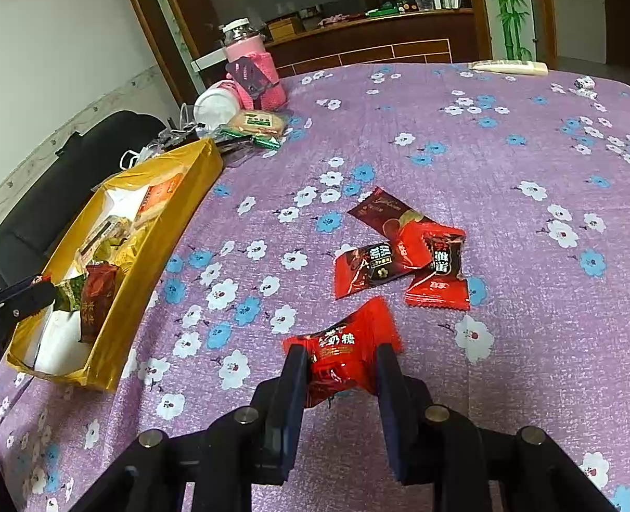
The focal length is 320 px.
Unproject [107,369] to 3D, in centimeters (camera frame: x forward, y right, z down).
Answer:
(18.4, -15.1, 7.9)

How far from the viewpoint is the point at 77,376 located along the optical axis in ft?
0.55

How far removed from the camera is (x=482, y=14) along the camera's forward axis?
0.73m

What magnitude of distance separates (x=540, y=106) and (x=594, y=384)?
1.154 ft

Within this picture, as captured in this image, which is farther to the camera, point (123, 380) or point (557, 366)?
point (123, 380)

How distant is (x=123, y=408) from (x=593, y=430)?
0.28 m

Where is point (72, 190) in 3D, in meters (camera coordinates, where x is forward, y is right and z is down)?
(1.022, -1.006, -0.277)

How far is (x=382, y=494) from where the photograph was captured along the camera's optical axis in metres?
0.11

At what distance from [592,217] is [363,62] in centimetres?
109.8

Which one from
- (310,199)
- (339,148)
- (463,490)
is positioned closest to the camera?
(463,490)

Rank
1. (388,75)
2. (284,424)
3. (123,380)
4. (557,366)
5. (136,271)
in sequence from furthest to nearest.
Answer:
(388,75)
(136,271)
(123,380)
(557,366)
(284,424)

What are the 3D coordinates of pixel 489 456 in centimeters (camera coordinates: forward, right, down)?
(5.9, 4.2, 5.0)

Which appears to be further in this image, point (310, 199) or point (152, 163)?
point (152, 163)

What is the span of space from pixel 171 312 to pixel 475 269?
22.1 cm

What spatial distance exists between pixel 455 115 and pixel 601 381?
32.3 cm

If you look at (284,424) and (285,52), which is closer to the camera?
(284,424)

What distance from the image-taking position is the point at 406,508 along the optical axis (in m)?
0.10

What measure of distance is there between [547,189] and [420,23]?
99.6 cm

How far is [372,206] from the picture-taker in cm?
24.8

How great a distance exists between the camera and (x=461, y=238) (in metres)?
0.19

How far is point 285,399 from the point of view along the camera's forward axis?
3.32 inches

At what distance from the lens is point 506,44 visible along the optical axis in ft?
2.85

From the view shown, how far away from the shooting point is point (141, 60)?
1.41 metres
